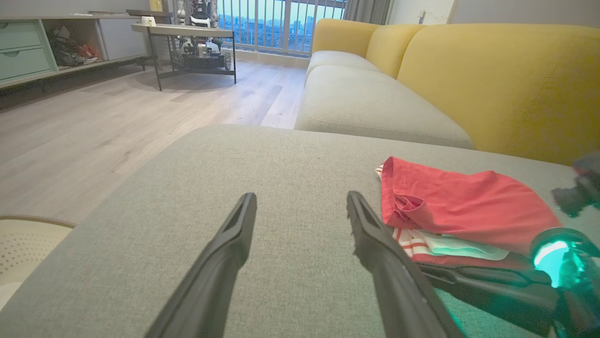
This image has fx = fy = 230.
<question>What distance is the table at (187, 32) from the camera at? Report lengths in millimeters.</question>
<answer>approximately 1722 millimeters</answer>
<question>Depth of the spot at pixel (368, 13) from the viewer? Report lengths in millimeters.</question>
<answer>approximately 3006 millimeters</answer>
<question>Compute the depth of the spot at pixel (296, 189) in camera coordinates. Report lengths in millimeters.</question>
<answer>approximately 313 millimeters</answer>
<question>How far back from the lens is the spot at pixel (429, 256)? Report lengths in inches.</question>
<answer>approximately 8.8 inches</answer>
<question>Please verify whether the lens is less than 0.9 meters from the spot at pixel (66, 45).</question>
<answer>no</answer>
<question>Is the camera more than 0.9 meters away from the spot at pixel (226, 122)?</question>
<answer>yes</answer>
